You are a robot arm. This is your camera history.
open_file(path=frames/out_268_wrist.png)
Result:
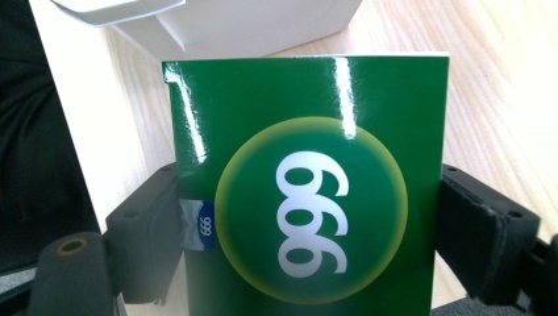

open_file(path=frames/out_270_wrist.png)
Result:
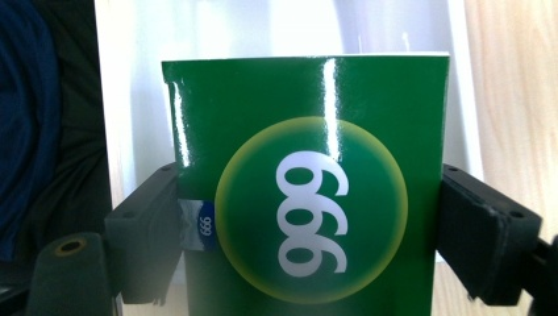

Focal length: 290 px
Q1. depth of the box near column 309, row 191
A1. 77 millimeters

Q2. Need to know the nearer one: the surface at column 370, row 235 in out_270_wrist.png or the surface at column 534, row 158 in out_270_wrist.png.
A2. the surface at column 370, row 235 in out_270_wrist.png

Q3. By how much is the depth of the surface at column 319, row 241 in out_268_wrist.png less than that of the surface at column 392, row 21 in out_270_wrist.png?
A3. 188 millimeters

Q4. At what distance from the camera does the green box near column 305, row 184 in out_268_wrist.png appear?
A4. 78 millimeters

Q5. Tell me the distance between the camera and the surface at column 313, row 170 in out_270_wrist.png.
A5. 76 millimeters

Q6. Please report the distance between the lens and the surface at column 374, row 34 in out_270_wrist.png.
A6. 267 millimeters

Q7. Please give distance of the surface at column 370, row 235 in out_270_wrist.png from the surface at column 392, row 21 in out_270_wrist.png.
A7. 255 millimeters

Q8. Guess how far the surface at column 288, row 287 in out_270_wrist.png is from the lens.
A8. 82 millimeters

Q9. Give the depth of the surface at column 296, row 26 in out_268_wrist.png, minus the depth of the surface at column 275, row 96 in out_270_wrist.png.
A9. 129 millimeters

